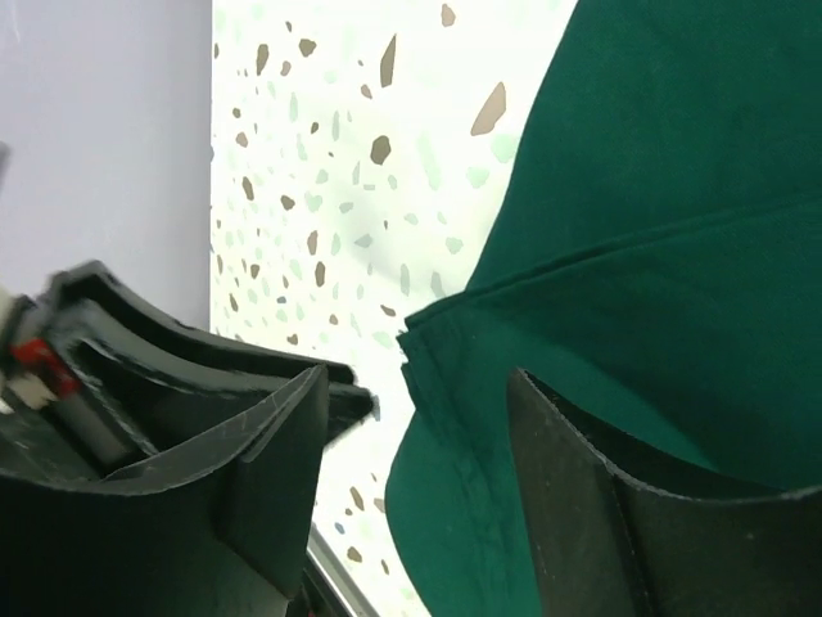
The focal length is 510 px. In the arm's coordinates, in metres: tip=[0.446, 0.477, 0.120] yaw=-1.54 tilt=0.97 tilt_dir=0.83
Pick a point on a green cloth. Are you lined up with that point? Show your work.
Green cloth: at (646, 277)
Going straight down, the gripper lands at: (505, 345)
Error right in the image ≈ 0.042 m
Error up in the image ≈ 0.029 m
Image right, in the arm's axes = (cos(yaw), sin(yaw)) = (cos(-1.54), sin(-1.54)) = (0.031, -1.000)
Image up, in the arm's axes = (-sin(yaw), cos(yaw)) = (1.000, 0.031)
Move = error right × image right + error up × image up = 0.042 × (0.031, -1.000) + 0.029 × (1.000, 0.031) = (0.030, -0.041) m
New position = tip + move = (0.446, 0.477) + (0.030, -0.041) = (0.476, 0.436) m
Length of the move = √(0.030² + (-0.041)²) = 0.051 m
Lined up (within 0.02 m)? 0.051 ≥ 0.02, so no
